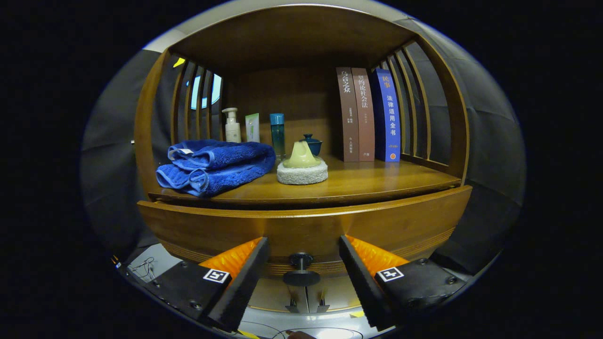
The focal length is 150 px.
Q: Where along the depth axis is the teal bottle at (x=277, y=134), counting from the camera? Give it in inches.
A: 15.1
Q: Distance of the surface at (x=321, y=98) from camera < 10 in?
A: No
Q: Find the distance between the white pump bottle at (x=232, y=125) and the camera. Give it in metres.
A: 0.372
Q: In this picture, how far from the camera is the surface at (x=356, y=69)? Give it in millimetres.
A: 260
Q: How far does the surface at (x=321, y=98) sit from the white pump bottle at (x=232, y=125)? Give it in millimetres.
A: 287
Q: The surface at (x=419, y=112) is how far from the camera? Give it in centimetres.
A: 24.2
